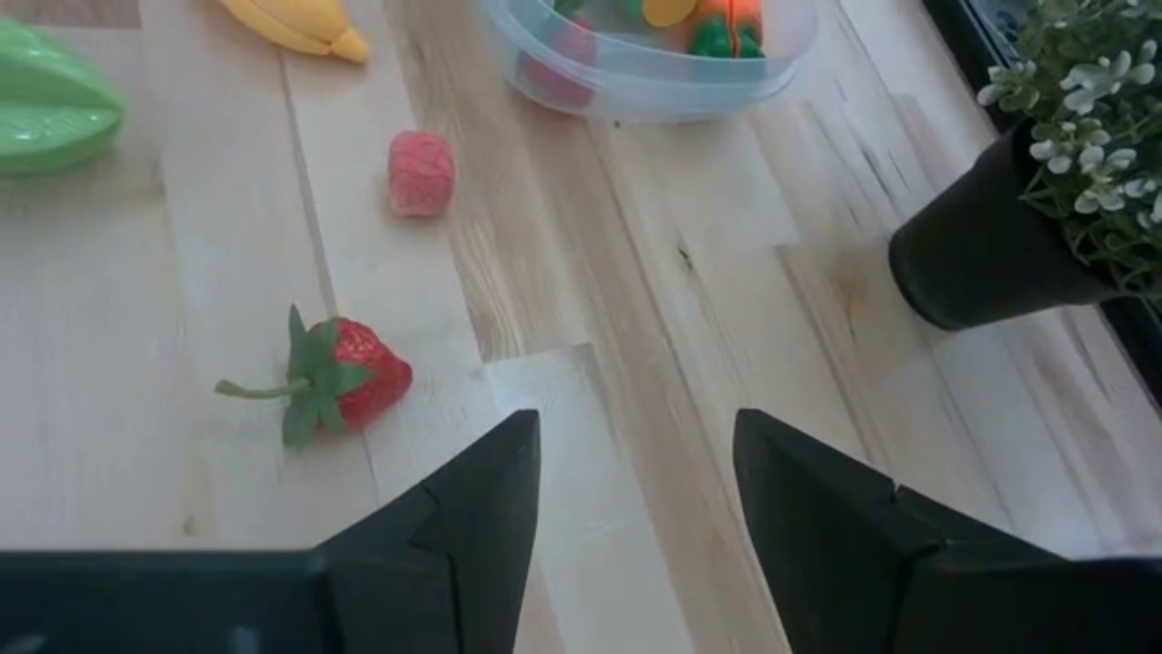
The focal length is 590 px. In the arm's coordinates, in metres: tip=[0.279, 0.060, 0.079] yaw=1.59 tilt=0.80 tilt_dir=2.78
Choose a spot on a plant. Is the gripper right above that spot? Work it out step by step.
Plant: at (1083, 84)
Spot straight below the gripper: (506, 490)
Gap right in the picture ≈ 0.150 m
Gap up in the picture ≈ 0.119 m
Picture right, in the arm's axes = (cos(yaw), sin(yaw)) = (cos(1.59), sin(1.59)) = (-0.019, 1.000)
Picture up, in the arm's axes = (-sin(yaw), cos(yaw)) = (-1.000, -0.019)
Move = gap right × picture right + gap up × picture up = 0.150 × (-0.019, 1.000) + 0.119 × (-1.000, -0.019) = (-0.122, 0.148) m
Goal = tip + move = (0.279, 0.060) + (-0.122, 0.148) = (0.157, 0.208) m
Length of the move = √((-0.122)² + 0.148²) = 0.192 m
Lined up (within 0.02 m)? 0.192 ≥ 0.02, so no
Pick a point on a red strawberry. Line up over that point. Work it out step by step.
Red strawberry: at (574, 44)
Spot straight below the gripper: (506, 490)
Gap right in the picture ≈ 0.005 m
Gap up in the picture ≈ 0.156 m
Picture right, in the arm's axes = (cos(yaw), sin(yaw)) = (cos(1.59), sin(1.59)) = (-0.019, 1.000)
Picture up, in the arm's axes = (-sin(yaw), cos(yaw)) = (-1.000, -0.019)
Move = gap right × picture right + gap up × picture up = 0.005 × (-0.019, 1.000) + 0.156 × (-1.000, -0.019) = (-0.156, 0.002) m
Goal = tip + move = (0.279, 0.060) + (-0.156, 0.002) = (0.123, 0.062) m
Length of the move = √((-0.156)² + 0.002²) = 0.156 m
Lined up already (within 0.02 m)? 0.156 ≥ 0.02, so no
